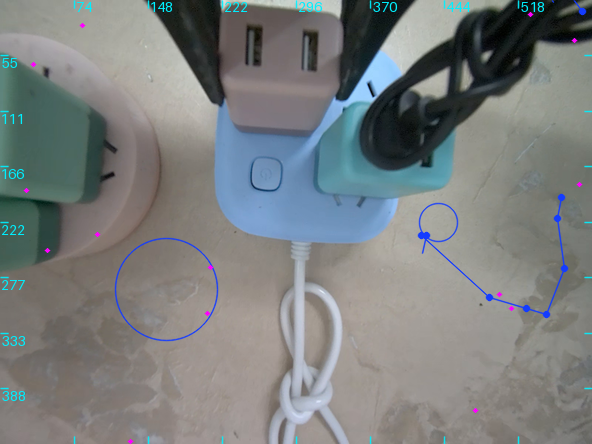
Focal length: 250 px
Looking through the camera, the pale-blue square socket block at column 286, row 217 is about 126 mm away.
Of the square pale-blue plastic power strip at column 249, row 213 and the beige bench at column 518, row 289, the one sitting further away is the beige bench.
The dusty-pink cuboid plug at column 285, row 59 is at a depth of 77 mm.
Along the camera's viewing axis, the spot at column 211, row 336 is 152 mm out.
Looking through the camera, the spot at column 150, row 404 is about 147 mm away.
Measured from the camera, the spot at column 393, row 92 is 76 mm away.
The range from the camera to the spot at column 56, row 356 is 139 mm.
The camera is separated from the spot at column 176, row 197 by 147 mm.
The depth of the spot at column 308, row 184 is 127 mm.
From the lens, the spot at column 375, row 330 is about 168 mm away.
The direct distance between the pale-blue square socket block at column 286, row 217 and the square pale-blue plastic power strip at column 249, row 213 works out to 19 mm.
